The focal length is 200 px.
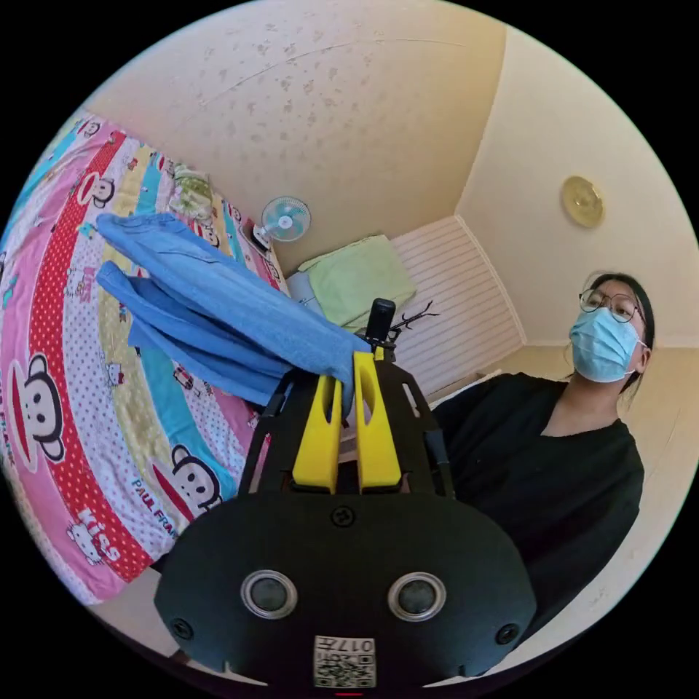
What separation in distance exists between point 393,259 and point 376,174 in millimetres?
1083

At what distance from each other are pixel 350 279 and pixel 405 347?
44.89 inches

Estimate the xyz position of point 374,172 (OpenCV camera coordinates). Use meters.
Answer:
(0.189, -1.679, 1.412)

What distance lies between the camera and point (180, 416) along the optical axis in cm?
43.4

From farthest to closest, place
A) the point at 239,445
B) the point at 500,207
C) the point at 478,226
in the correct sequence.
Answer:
the point at 478,226 → the point at 500,207 → the point at 239,445

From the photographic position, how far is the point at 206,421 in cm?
51.3

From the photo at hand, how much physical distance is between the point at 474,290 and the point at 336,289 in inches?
76.46

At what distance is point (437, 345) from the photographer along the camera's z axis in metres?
2.67

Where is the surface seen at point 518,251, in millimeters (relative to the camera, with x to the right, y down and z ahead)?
(1981, -1266, 1779)

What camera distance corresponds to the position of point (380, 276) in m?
2.38

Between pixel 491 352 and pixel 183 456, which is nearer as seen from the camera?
pixel 183 456

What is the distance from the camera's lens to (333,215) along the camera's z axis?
1.83 m

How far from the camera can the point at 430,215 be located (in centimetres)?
236.2

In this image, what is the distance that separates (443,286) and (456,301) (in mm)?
281

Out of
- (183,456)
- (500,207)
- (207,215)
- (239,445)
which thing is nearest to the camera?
(183,456)

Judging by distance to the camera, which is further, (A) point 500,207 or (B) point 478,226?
(B) point 478,226

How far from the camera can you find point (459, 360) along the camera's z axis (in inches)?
105.07

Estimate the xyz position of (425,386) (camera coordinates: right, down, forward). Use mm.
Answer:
(978, 395, 2673)

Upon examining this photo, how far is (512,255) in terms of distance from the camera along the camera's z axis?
1.92 m

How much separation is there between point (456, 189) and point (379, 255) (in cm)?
139.1

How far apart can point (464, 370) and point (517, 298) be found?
133.5 centimetres

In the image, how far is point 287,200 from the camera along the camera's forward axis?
3.851 ft

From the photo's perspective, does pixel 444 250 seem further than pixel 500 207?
Yes
